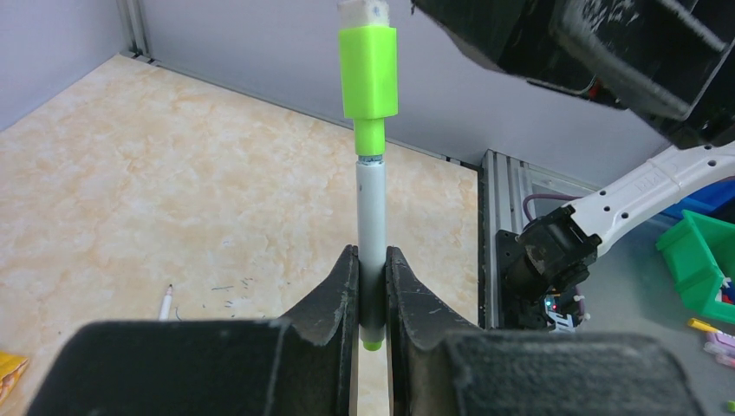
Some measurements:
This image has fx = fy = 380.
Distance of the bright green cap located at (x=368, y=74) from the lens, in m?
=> 0.100 m
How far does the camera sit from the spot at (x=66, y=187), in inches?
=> 19.0 in
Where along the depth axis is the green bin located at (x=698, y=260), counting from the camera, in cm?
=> 60.7 cm
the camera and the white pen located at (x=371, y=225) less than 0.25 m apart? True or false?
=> true
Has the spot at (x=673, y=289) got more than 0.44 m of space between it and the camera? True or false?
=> true
